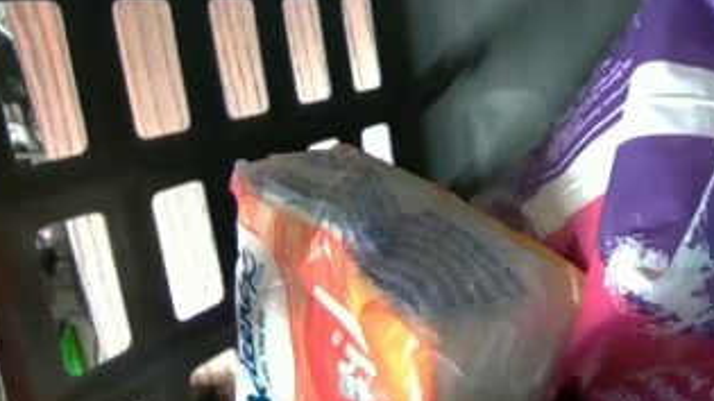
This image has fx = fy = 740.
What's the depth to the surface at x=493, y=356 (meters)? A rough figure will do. 0.08 meters
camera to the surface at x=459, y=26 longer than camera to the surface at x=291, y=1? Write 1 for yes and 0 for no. 1
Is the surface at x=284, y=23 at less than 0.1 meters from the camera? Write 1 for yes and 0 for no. 0
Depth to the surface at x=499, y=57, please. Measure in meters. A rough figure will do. 0.20 meters
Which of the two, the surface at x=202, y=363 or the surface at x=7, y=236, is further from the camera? the surface at x=202, y=363
